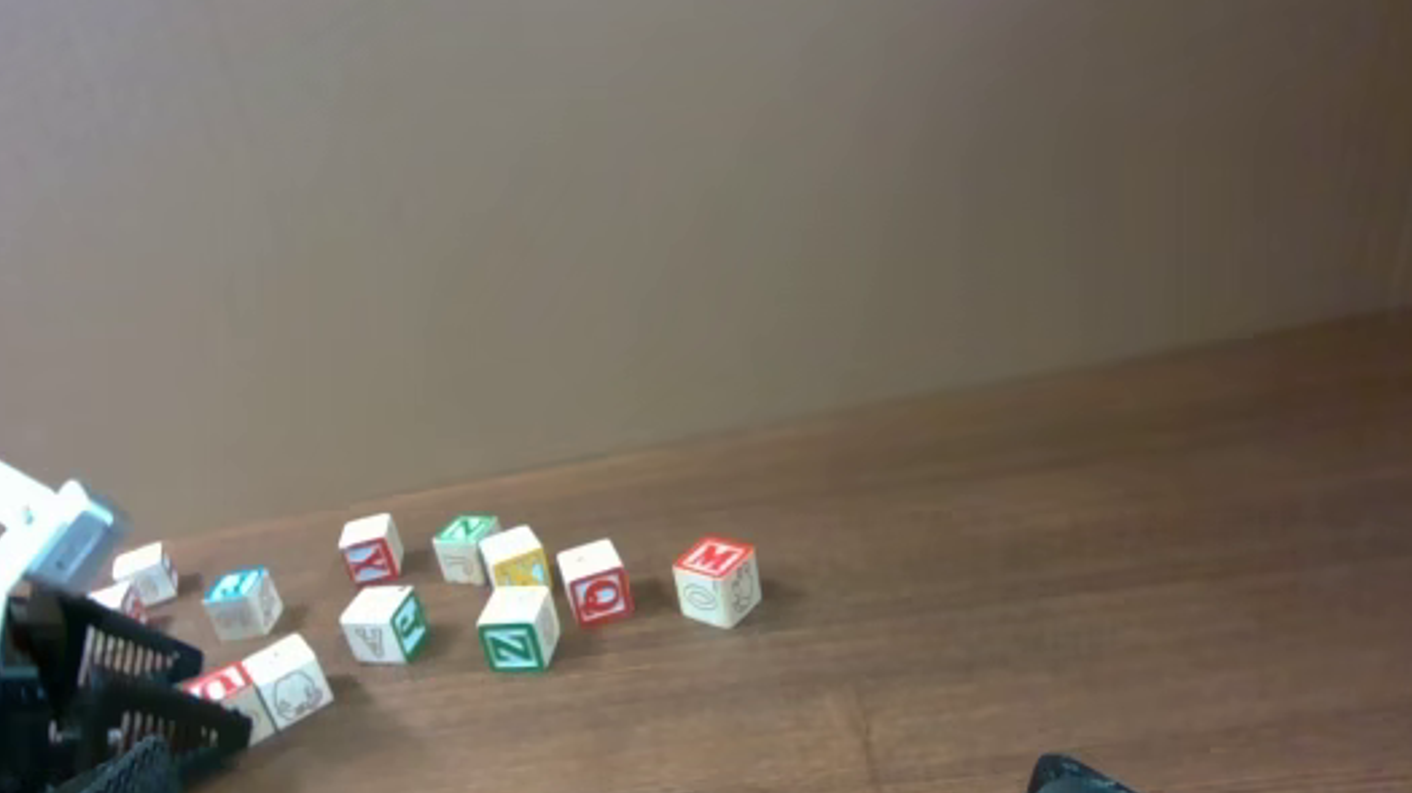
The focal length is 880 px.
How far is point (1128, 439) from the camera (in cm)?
50.5
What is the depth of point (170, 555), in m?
0.65
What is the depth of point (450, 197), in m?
0.57
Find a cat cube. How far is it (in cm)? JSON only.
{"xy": [719, 584], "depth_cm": 41.8}
